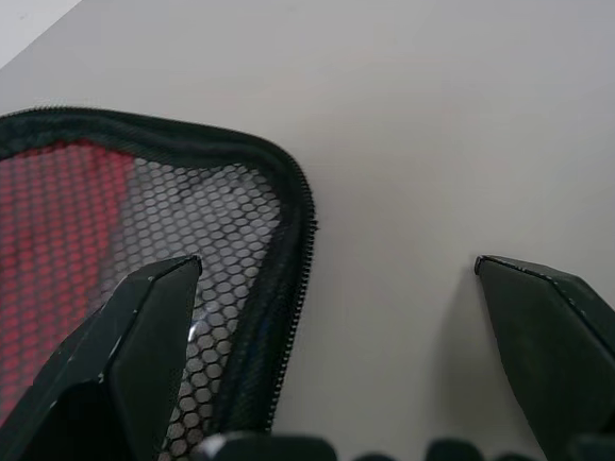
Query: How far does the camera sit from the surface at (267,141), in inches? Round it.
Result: I'd estimate 5in.
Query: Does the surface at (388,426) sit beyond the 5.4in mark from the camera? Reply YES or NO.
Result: NO
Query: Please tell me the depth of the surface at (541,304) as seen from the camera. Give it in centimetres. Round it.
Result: Its depth is about 7cm.
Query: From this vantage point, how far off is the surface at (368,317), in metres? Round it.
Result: It's 0.10m away.
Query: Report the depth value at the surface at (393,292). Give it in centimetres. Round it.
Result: The camera is 10cm from the surface at (393,292).
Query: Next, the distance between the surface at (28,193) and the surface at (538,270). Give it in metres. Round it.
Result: roughly 0.16m
